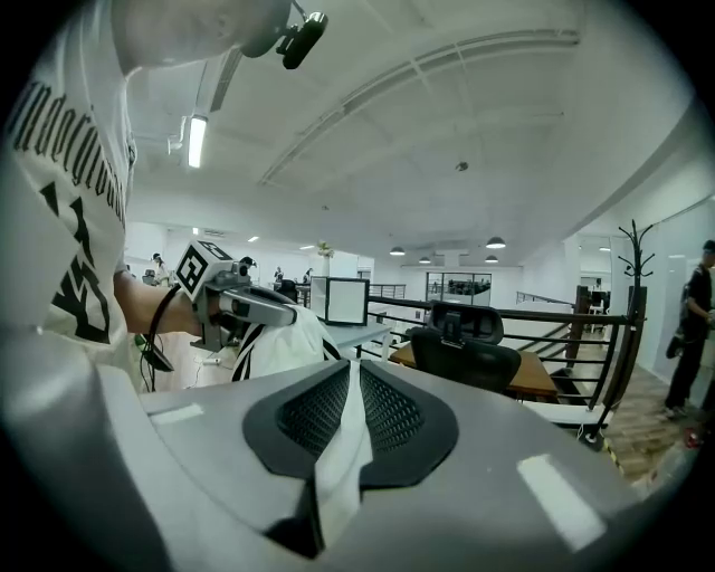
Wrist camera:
> depth of the point at x=293, y=171 relative to the garment at pixel x=268, y=346, how much more
Answer in feet. Answer in a sentence.
The offset in depth of the point at x=293, y=171 relative to the garment at pixel x=268, y=346 is 10.3ft.
> depth from camera for the point at x=413, y=304
Answer in feet. Answer in a sentence.
The distance between the lens and the point at x=413, y=304 is 6.0ft.
> I need to know: is the point at x=279, y=165 over 4.5ft from the camera? Yes or no?
yes
> How far does the point at x=442, y=136 lie from the point of view of this shot? Answer in feet. Answer in a sentence.
Seen from the camera, the point at x=442, y=136 lies at a depth of 7.1ft.
> Could you estimate how far the point at x=255, y=148 is from the camera? Answer in feet. Answer in a sentence.
Judging by eye, the point at x=255, y=148 is 7.6ft from the camera.
> How far into the scene is the point at x=283, y=148, counting from the camera? Answer in feet. Answer in a sentence.
The point at x=283, y=148 lies at roughly 7.9ft from the camera.
> Can you measure the point at x=413, y=304 to the garment at pixel x=268, y=346? Answer in feet. Answer in a sentence.
The actual distance between the point at x=413, y=304 and the garment at pixel x=268, y=346 is close to 5.9ft.
> The point at x=264, y=159 is how far from the camera? Answer in feet. Answer in a sentence.
The range from the camera to the point at x=264, y=159 is 8.8ft.
